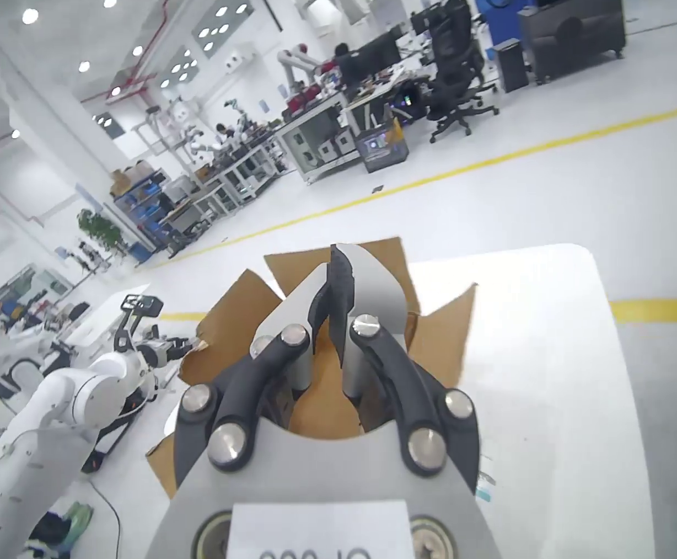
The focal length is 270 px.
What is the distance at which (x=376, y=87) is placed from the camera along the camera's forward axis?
9.599 ft

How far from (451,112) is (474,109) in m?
0.25

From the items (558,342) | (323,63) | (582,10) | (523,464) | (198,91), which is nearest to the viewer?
(523,464)

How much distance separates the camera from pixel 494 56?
2.71 m

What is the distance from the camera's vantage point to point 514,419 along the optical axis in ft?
1.23

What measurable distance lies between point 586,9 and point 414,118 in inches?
83.21

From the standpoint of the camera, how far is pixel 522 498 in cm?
31.3

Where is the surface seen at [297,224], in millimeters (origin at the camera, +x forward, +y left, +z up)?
(3083, 508, 640)

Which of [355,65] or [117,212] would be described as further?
[117,212]

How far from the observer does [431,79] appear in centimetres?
262.7

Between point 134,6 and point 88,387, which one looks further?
point 134,6

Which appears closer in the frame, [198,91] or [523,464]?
[523,464]

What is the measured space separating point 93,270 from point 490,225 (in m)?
7.78

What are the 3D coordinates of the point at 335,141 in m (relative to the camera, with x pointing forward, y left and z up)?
(3.446, 0.065, 1.855)

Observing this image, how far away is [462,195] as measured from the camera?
190.6 centimetres

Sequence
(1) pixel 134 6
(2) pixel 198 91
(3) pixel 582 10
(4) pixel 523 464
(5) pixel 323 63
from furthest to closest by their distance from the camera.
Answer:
1. (2) pixel 198 91
2. (1) pixel 134 6
3. (5) pixel 323 63
4. (3) pixel 582 10
5. (4) pixel 523 464

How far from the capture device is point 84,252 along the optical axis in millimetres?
5653

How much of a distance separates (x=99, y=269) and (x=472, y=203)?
25.083 ft

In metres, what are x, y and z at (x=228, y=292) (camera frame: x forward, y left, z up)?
(0.488, 0.208, -0.024)

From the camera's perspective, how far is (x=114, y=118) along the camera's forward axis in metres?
5.64

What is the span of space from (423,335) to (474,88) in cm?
328.8

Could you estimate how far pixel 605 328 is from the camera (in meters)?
0.38

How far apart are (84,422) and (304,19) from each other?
24.763 feet
